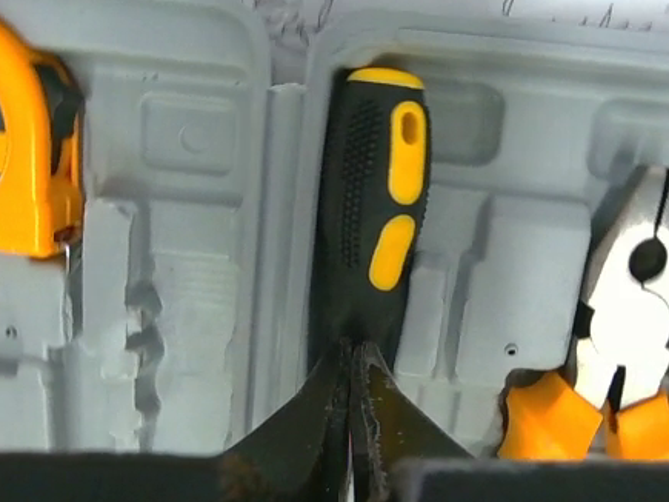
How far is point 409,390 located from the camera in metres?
0.150

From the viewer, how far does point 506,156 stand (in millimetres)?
142

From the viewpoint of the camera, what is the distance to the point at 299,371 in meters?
0.145

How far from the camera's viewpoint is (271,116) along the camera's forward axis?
0.438ft

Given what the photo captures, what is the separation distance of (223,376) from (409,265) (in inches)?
2.37

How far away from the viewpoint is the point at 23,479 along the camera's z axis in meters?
0.034

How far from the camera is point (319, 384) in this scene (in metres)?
0.110

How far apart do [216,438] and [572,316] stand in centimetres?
10.0

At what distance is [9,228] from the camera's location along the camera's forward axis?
5.56 inches

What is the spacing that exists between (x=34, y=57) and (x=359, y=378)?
10.3 centimetres

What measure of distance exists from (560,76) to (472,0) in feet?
0.092

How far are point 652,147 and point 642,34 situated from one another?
0.97 inches

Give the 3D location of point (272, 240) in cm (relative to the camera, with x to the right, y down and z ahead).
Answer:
(-1.4, -0.2, 13.9)

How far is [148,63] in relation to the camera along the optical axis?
0.474ft

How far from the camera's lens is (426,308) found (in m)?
0.144

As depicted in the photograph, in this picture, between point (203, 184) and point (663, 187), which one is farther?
point (203, 184)

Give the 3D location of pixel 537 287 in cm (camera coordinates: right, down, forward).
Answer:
(4.8, 0.9, 14.0)

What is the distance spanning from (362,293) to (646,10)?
0.312 feet

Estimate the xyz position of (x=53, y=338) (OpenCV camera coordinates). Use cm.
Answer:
(-7.2, 2.2, 15.5)
